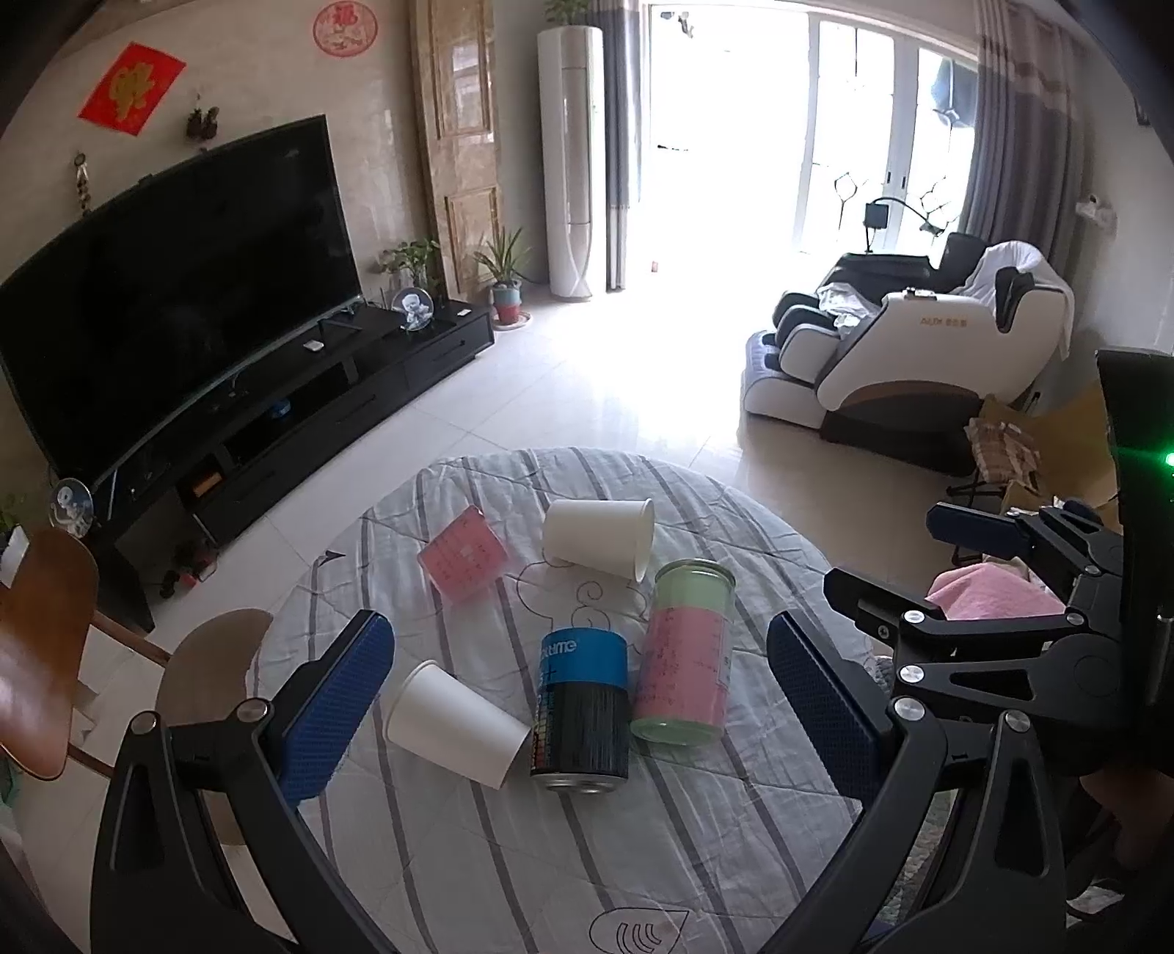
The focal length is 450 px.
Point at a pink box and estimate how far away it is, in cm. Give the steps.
Position in the image: (467, 555)
Edge pixels: (444, 529), (484, 587)
Size in the image = sqrt((484 - 444)**2 + (587 - 529)**2) = 70 px
True size ~ 5.9 cm
Distance = focal length * true size / size in the image = 450 * 5.9 / 70 = 37.9 cm
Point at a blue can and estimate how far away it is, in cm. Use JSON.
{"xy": [580, 720], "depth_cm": 25.8}
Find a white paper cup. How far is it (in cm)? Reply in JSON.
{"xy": [438, 717], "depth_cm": 25.4}
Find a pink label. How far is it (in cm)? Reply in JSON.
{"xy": [687, 654], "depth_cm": 28.3}
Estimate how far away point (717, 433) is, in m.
1.666
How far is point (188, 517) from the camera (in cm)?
111.4
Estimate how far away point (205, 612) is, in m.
1.070
